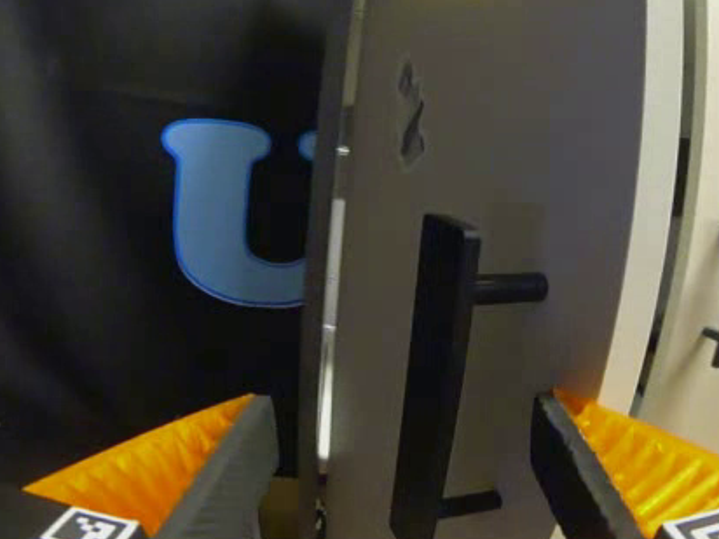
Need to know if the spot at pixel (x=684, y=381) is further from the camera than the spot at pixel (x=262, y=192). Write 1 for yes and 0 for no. 0
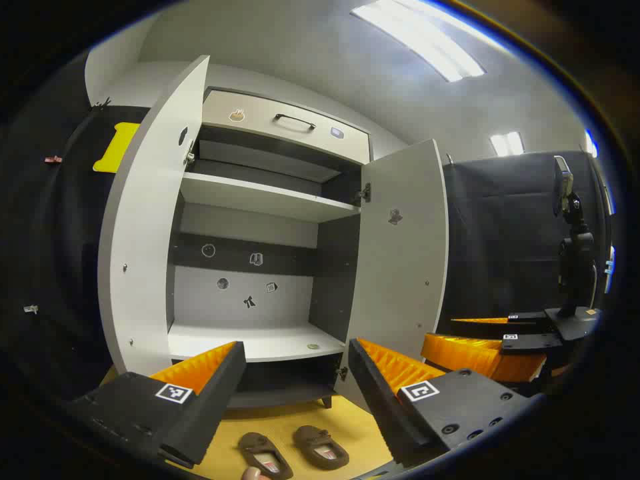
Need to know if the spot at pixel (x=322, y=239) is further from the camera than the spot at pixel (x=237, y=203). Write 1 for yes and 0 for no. 1
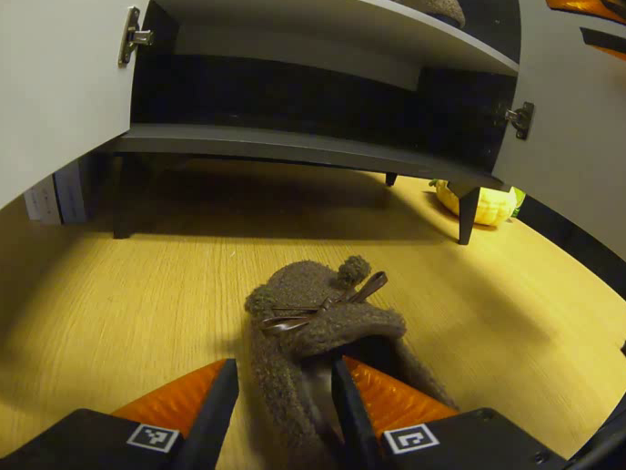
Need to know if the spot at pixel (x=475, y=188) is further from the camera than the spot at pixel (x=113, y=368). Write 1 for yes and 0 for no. 1
